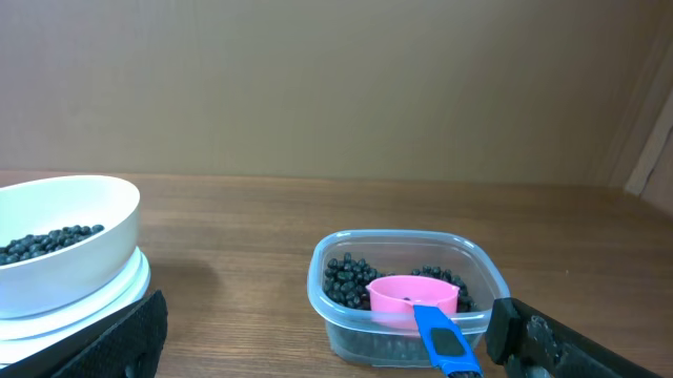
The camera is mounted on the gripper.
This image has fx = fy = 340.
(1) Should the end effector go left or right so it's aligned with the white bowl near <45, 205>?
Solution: Hmm, left.
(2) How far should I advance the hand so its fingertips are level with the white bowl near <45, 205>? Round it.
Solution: Roughly 25 cm ahead of the tips.
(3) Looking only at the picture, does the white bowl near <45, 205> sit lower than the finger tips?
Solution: No.
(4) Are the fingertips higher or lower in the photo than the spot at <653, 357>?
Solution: In the photo, the fingertips appear higher than the spot at <653, 357>.
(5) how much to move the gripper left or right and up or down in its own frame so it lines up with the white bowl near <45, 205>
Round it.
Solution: You'd move 31 cm to the left and 9 cm down.
